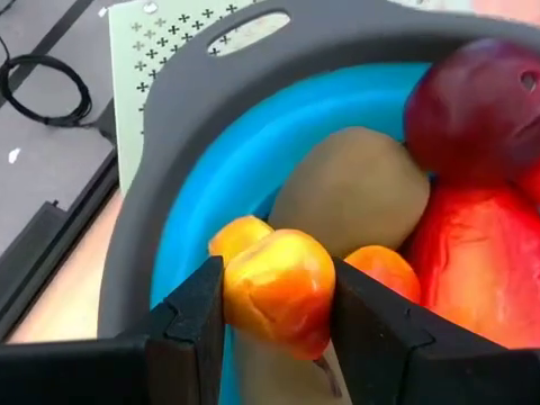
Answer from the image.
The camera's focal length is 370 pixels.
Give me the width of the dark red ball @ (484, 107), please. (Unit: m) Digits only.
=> 0.044
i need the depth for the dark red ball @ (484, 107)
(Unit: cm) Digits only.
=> 10.9
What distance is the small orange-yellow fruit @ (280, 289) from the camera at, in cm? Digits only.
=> 8.5
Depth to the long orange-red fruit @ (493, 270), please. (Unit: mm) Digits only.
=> 122
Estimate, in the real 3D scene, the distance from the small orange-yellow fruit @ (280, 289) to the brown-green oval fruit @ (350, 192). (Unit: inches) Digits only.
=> 2.4
